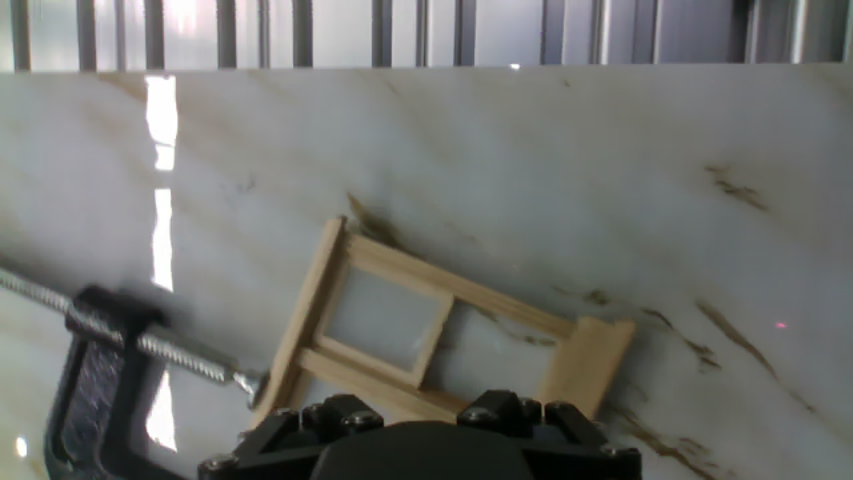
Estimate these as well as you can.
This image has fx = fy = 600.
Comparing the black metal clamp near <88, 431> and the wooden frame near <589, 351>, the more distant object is the black metal clamp.
